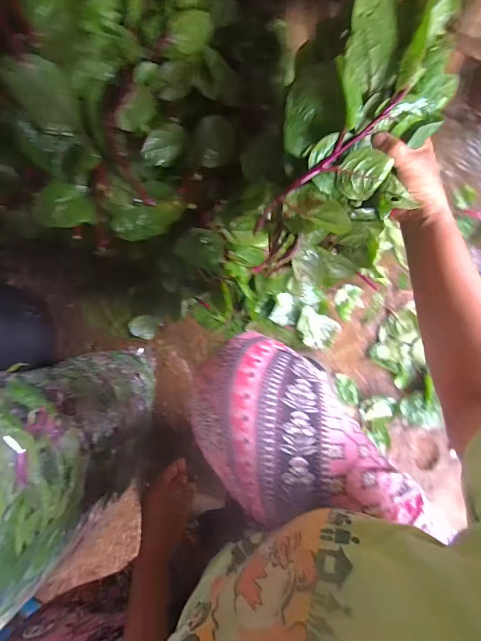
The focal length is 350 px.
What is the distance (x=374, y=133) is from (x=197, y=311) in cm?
48.1

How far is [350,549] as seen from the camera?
25.8 centimetres

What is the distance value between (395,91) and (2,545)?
0.634m

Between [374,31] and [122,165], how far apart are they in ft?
1.132

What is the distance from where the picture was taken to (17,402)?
439 mm

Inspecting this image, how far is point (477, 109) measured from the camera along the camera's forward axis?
818mm

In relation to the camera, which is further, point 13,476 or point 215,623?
point 13,476

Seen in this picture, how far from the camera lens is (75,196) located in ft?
1.450

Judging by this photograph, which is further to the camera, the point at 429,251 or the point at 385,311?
the point at 385,311

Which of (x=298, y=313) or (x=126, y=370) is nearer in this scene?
(x=126, y=370)

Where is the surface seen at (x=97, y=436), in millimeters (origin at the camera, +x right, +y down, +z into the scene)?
(-205, 165, 501)

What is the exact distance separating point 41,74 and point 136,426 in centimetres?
53.8

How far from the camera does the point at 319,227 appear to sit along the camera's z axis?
428 millimetres

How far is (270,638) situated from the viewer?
0.794ft

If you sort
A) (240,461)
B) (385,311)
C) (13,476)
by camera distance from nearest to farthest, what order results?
(240,461)
(13,476)
(385,311)

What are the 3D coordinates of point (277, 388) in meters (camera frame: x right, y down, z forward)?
(0.034, 0.063, 0.333)

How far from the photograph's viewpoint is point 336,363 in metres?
0.782

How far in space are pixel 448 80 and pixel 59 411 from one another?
625 mm

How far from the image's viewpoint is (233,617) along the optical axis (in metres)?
0.261

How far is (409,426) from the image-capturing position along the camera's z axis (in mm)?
763

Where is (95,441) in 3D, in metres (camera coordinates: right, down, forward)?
(-0.206, 0.172, 0.499)

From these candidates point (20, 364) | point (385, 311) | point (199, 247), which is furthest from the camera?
point (385, 311)

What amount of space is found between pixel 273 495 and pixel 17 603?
0.324m
